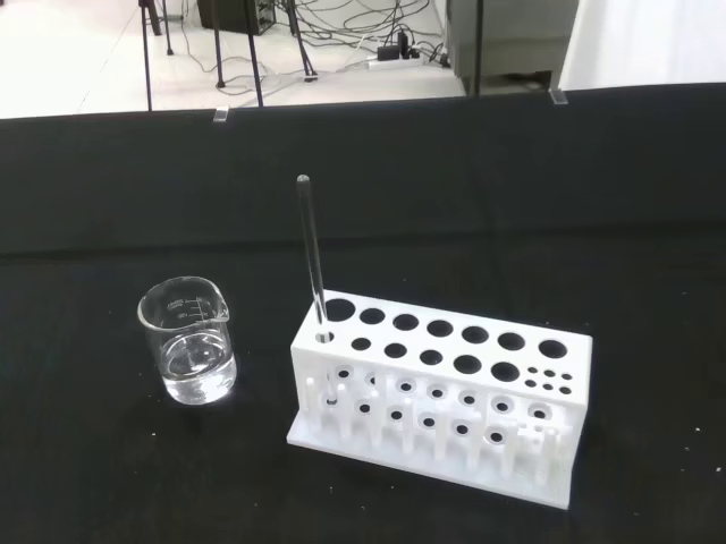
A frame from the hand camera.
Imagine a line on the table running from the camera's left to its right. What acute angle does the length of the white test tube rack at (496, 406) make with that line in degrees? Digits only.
16
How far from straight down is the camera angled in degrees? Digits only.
49
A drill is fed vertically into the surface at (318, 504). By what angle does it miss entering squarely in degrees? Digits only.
0
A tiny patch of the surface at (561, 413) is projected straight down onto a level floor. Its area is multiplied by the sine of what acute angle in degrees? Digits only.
4
